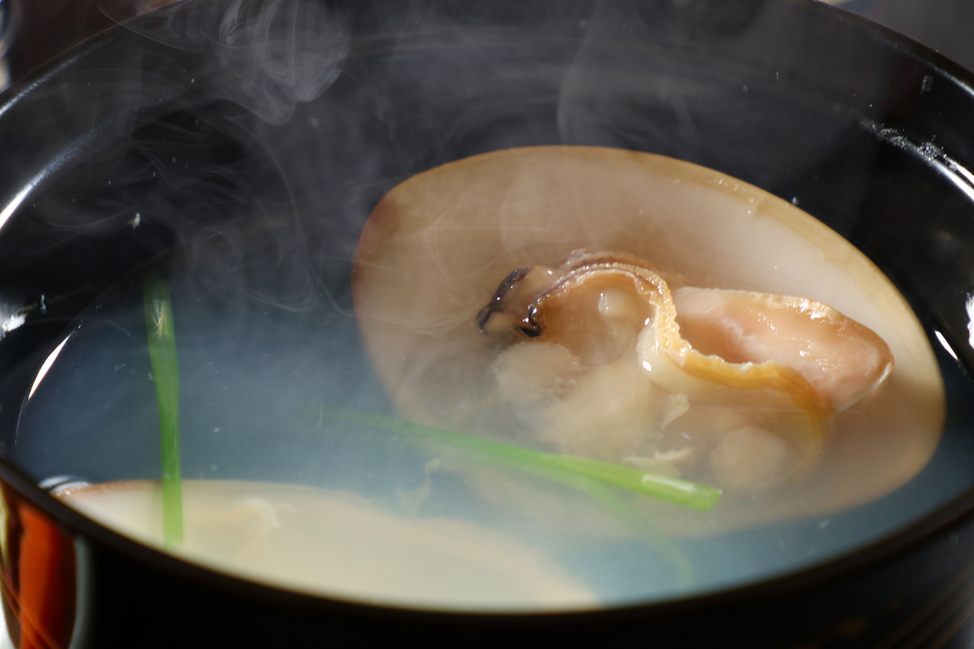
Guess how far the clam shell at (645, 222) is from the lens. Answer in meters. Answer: Roughly 0.168 meters from the viewpoint.
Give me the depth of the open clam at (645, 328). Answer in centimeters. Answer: Close to 15.1 centimeters.
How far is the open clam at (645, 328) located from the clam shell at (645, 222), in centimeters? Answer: It's about 2.1 centimeters.
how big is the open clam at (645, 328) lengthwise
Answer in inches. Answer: Around 2.5 inches, longest side.
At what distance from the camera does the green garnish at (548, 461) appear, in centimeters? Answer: Roughly 14.3 centimeters from the viewpoint.
